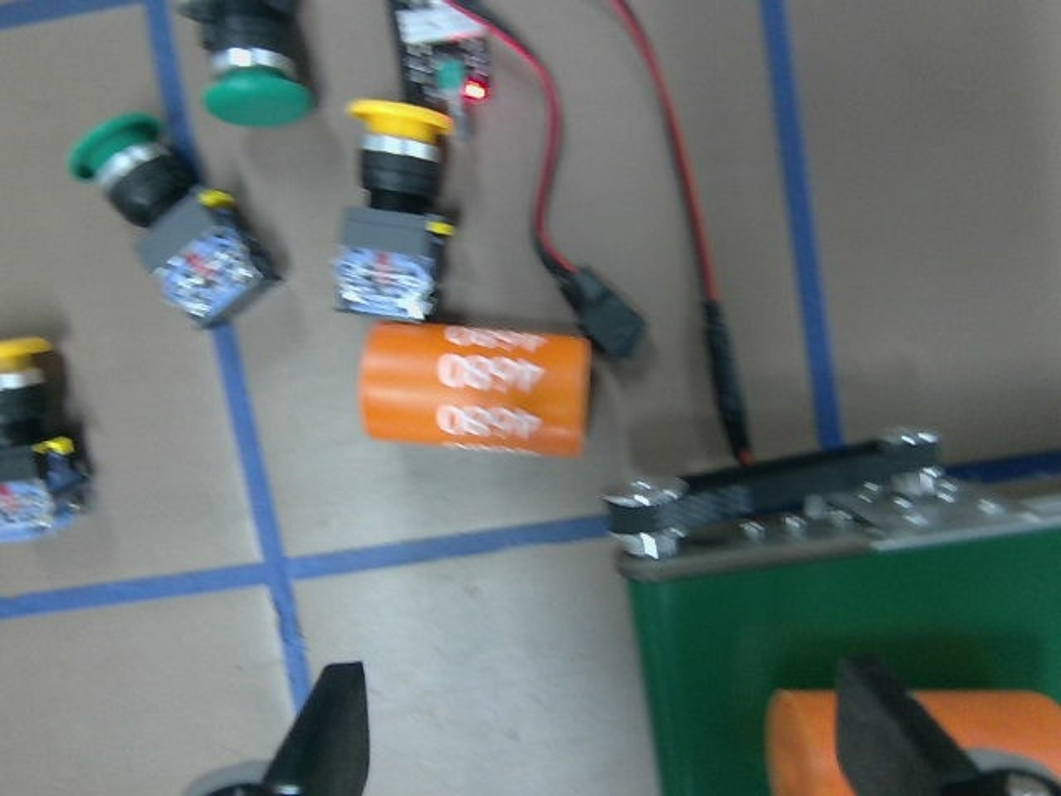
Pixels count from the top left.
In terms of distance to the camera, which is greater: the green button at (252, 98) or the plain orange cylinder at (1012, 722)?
The green button.
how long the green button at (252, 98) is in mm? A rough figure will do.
37 mm.
